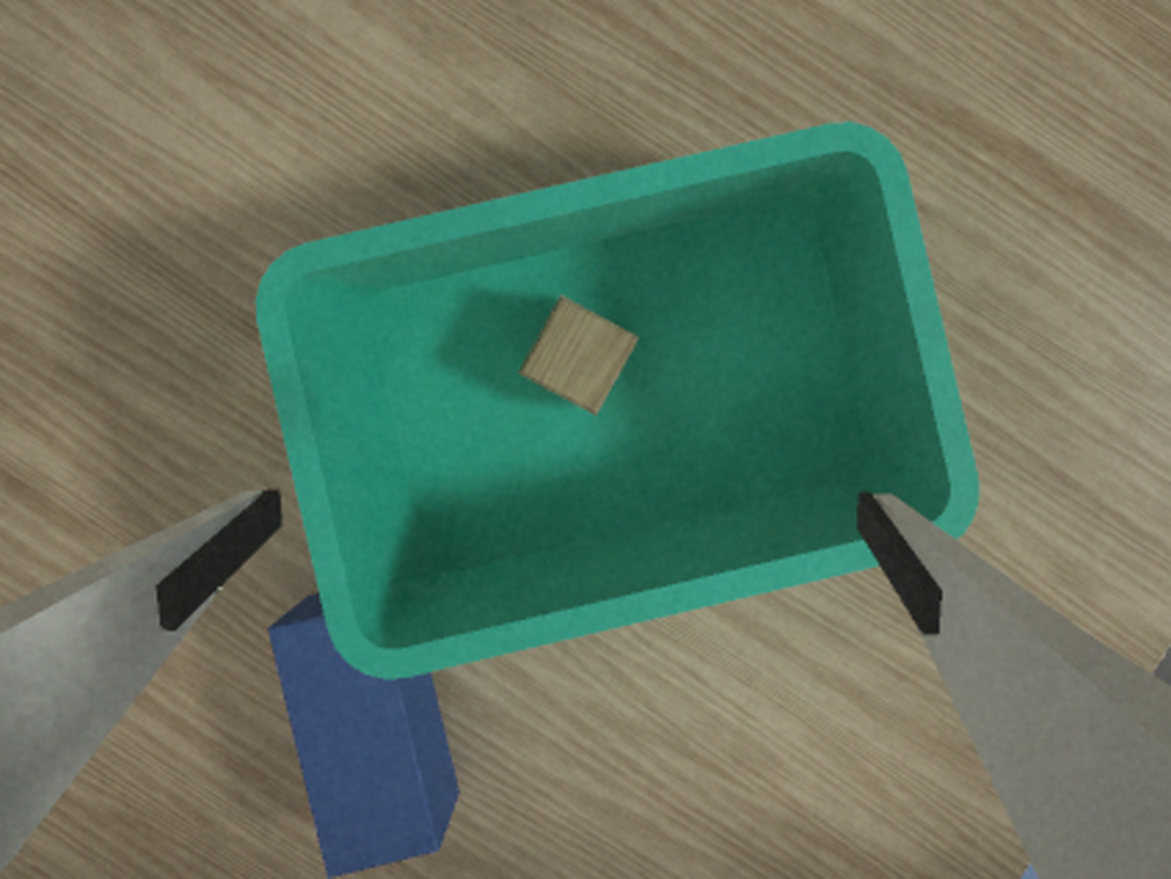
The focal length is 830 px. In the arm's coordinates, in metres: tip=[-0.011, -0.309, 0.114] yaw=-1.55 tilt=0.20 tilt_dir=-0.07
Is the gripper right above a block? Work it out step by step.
Block: pixel (577, 354)
Spot straight below the gripper: (597, 415)
Gap right in the image ≈ -0.006 m
Gap up in the image ≈ 0.021 m
Image right, in the arm's axes = (cos(yaw), sin(yaw)) = (cos(-1.55), sin(-1.55)) = (0.021, -1.000)
Image up, in the arm's axes = (-sin(yaw), cos(yaw)) = (1.000, 0.021)
Move = gap right · image right + gap up · image up = -0.006 · (0.021, -1.000) + 0.021 · (1.000, 0.021) = (0.021, 0.006) m
Target = tip + move = (-0.011, -0.309) + (0.021, 0.006) = (0.010, -0.303) m
Distance to move = √(0.021² + 0.006²) = 0.022 m
Lined up (within 0.02 m)? 0.022 ≥ 0.02, so no
